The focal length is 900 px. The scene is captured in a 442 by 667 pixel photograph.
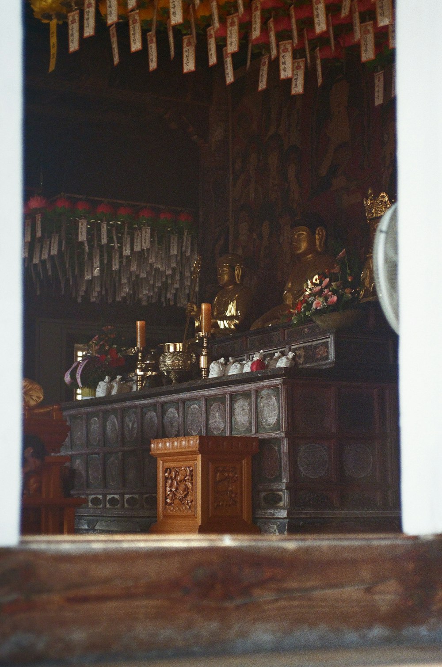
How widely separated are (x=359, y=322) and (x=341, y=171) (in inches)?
105

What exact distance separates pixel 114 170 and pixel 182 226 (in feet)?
4.82

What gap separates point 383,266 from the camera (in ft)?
8.16

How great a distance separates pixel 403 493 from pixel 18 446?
996mm

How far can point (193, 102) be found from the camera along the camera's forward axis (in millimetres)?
10164

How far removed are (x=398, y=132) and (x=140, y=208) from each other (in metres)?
8.48

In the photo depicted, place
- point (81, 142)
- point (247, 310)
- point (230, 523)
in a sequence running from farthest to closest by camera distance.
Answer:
point (81, 142) → point (247, 310) → point (230, 523)

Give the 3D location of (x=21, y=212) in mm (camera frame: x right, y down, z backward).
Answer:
(-474, -287, -2133)

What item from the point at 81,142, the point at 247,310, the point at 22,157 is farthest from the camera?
the point at 81,142

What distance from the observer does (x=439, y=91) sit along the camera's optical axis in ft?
8.11

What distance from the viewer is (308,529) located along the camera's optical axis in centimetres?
532

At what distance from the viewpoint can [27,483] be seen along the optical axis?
162 inches

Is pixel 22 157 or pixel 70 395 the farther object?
pixel 70 395

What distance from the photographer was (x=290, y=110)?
914 cm

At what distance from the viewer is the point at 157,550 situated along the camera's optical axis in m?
2.03

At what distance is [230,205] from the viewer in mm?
10117

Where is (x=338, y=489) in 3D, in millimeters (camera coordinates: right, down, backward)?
(720, 957, -5512)

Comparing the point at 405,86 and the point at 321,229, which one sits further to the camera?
the point at 321,229

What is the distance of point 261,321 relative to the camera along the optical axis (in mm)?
7934

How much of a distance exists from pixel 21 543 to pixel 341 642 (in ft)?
2.57

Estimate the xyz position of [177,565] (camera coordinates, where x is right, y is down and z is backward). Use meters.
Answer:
(-0.10, 0.53, -2.04)

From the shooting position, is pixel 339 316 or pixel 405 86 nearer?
pixel 405 86

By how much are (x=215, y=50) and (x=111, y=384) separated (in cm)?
298
